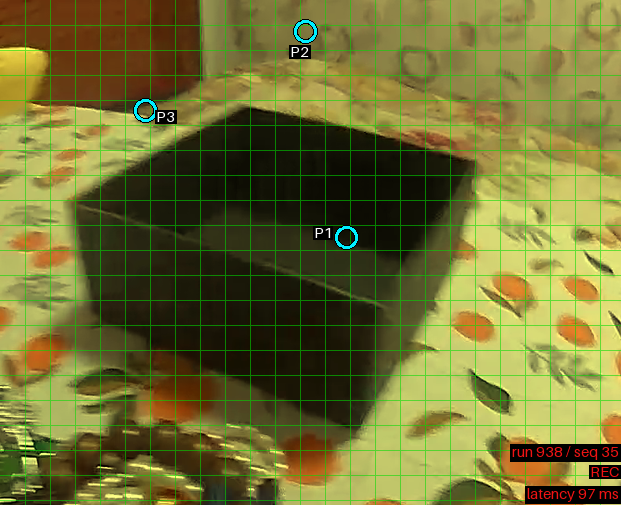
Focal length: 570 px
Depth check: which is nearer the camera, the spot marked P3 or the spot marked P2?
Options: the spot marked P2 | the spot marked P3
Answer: the spot marked P3
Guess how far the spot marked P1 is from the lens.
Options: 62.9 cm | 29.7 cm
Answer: 29.7 cm
